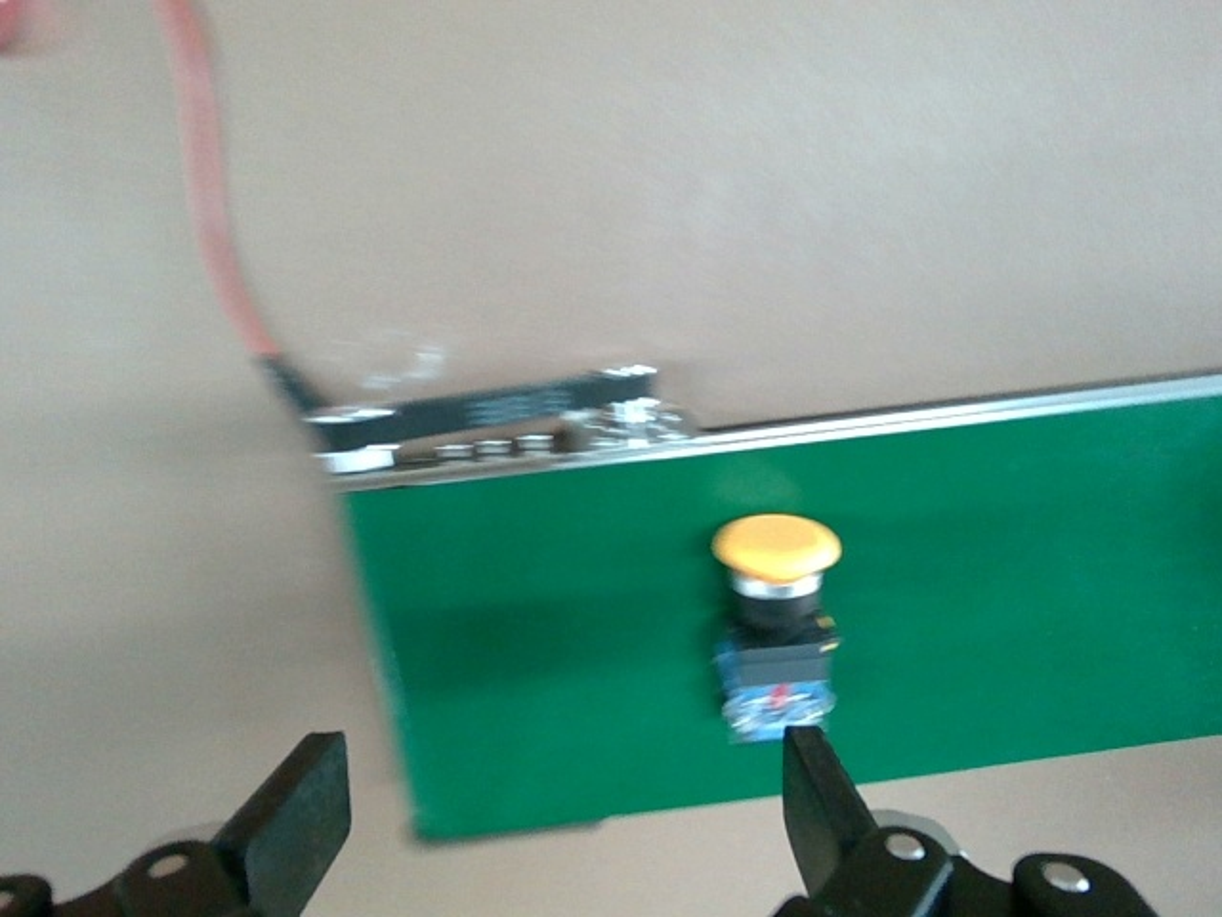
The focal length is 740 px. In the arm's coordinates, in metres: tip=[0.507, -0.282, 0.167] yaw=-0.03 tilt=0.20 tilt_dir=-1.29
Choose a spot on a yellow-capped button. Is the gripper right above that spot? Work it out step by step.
Yellow-capped button: pixel (774, 545)
Spot straight below the gripper: (569, 553)
Error right in the picture ≈ 0.072 m
Error up in the picture ≈ 0.005 m
Picture right, in the arm's axes = (cos(yaw), sin(yaw)) = (cos(-0.03), sin(-0.03)) = (1.000, -0.030)
Picture up, in the arm's axes = (-sin(yaw), cos(yaw)) = (0.030, 1.000)
Move = error right × picture right + error up × picture up = 0.072 × (1.000, -0.030) + 0.005 × (0.030, 1.000) = (0.072, 0.003) m
New position = tip + move = (0.507, -0.282) + (0.072, 0.003) = (0.579, -0.279) m
Distance to move = √(0.072² + 0.003²) = 0.072 m
Lined up (within 0.02 m)? 0.072 ≥ 0.02, so no
